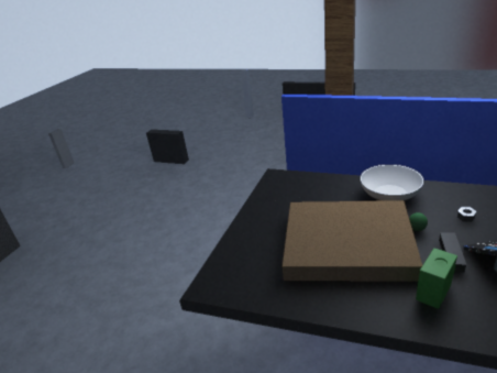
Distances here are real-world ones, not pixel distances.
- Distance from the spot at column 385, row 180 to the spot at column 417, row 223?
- 0.219 m
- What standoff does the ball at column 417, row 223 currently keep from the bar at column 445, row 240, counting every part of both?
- 0.033 m
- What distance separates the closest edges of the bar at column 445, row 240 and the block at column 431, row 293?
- 0.031 m
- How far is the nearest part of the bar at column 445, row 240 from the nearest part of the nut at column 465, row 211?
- 0.076 m
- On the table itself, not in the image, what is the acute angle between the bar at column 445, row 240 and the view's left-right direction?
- 79°
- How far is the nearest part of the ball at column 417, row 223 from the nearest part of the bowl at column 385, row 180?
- 0.062 m
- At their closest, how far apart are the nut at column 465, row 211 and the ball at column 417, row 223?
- 0.085 m
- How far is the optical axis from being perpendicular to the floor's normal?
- 30°
